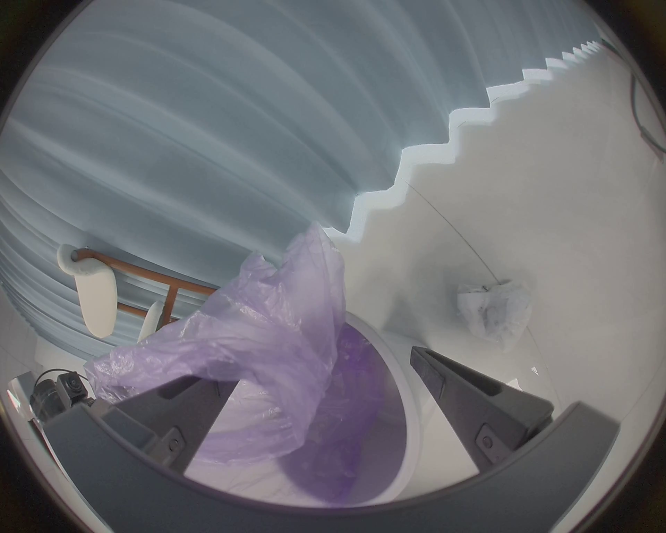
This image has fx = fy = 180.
| pixel [385, 198] distance from pixel [191, 273] (centimeters) | 60.7 |
| less depth (pixel [369, 183] vs pixel [435, 259]) | pixel [435, 259] |
| pixel [191, 273] distance from lens (centimeters) | 45.1 |
| closer one (pixel [204, 207], pixel [202, 280]) | pixel [204, 207] |
| farther item, pixel [188, 168] vs pixel [385, 198] | pixel [385, 198] |
| 3D distance between pixel [369, 183] and pixel [435, 259] (centimeters) | 28.2 |
| line length pixel [188, 168] to pixel [202, 280] (centimeters) | 31.8 |
